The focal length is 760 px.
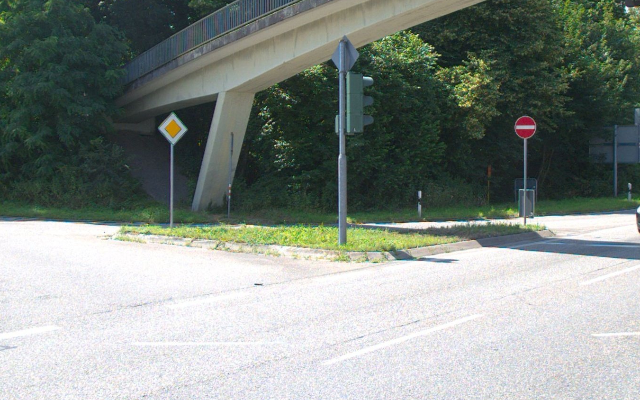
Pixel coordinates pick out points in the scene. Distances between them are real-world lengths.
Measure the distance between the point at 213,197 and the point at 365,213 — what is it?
5.92 m

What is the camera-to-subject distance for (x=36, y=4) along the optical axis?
1245 inches

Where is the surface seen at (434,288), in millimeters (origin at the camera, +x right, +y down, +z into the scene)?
(1630, 1200, 10907)

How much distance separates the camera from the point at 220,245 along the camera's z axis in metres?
17.3

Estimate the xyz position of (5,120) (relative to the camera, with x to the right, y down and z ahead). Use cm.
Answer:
(-1263, -307, 3128)

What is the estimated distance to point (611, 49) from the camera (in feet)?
157

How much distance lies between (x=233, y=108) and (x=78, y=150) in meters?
7.41

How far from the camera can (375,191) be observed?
30781mm

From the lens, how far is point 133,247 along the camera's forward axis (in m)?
17.6

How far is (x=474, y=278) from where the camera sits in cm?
1184

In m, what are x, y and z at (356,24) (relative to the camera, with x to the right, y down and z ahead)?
(1.01, -4.59, 20.87)

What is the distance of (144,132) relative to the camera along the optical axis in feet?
125

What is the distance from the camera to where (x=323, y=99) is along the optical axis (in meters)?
29.2

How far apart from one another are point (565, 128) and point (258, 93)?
68.2 ft

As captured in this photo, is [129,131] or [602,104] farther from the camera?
[602,104]

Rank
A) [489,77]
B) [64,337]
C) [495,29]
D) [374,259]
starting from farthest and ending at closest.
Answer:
1. [495,29]
2. [489,77]
3. [374,259]
4. [64,337]

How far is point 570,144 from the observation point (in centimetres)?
4330

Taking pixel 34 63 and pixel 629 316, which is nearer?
pixel 629 316

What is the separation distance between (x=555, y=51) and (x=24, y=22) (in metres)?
23.9

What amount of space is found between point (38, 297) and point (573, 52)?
1485 inches

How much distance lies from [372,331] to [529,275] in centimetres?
497

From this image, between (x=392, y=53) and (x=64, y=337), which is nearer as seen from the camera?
(x=64, y=337)

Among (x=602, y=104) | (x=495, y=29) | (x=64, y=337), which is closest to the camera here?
(x=64, y=337)
